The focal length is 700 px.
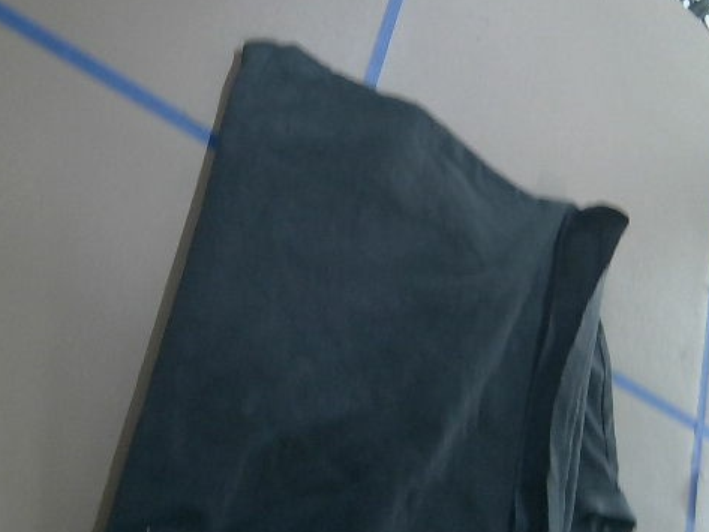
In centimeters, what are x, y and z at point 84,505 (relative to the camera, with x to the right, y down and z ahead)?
(-12.6, 11.2, 32.1)

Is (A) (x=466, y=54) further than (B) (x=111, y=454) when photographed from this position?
Yes

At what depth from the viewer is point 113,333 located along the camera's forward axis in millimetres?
344

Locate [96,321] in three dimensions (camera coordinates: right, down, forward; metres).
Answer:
(-0.127, 0.027, 0.341)

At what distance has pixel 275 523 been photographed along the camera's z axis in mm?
364

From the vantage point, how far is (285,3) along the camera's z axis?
443 millimetres

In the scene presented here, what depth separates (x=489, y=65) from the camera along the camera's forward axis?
0.535m

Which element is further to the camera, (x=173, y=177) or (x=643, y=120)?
(x=643, y=120)

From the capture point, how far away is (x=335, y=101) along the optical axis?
0.445m

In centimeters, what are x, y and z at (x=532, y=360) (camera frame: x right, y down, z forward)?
(12.7, 6.7, 49.5)

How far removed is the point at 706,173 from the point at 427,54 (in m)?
0.343

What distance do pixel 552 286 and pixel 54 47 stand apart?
0.357 m

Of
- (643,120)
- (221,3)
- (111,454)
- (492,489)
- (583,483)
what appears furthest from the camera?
(643,120)

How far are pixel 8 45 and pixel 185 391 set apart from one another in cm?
19.3

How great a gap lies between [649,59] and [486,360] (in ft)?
1.223

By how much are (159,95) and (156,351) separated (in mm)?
140

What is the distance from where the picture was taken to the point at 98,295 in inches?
13.53

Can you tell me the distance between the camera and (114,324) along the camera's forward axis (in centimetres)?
34.5

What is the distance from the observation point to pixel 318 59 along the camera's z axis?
0.449 metres

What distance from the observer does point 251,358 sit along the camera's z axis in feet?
1.238

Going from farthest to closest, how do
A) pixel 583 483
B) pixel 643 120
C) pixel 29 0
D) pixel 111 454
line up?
pixel 643 120, pixel 583 483, pixel 29 0, pixel 111 454

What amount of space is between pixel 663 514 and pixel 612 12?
437 millimetres
